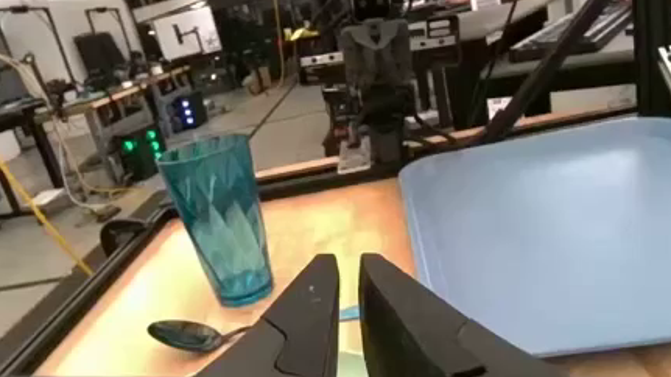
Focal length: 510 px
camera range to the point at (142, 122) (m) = 4.5
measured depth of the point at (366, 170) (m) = 0.8
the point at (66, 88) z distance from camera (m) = 3.9
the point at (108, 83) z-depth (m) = 4.5
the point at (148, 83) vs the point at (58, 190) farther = point at (148, 83)
